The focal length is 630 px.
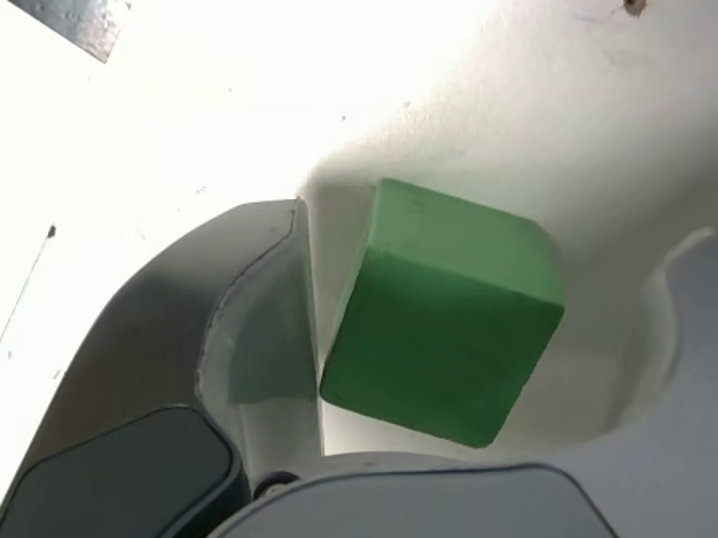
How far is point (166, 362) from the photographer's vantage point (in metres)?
0.08

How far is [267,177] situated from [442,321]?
0.204 ft

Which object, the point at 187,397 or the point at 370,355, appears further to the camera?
the point at 370,355

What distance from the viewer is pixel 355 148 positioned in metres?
0.15

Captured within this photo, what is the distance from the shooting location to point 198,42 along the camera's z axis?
0.14 metres

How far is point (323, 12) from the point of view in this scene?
0.454 ft

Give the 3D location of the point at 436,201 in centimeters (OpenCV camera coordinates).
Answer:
(1.8, -1.6, 14.9)

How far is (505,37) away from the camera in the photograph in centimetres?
13.8

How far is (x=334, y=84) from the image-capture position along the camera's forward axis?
0.15 metres

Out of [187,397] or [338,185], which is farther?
[338,185]

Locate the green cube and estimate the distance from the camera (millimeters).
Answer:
(444, 312), 122 millimeters

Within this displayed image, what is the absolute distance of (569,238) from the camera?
0.519ft

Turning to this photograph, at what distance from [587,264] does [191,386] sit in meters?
0.12

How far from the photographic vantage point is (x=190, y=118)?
152 mm

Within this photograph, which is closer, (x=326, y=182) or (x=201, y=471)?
(x=201, y=471)

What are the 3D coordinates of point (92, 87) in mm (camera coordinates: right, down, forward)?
(-67, -46, 151)

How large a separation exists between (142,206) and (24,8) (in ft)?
0.18

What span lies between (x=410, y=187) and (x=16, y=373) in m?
0.14
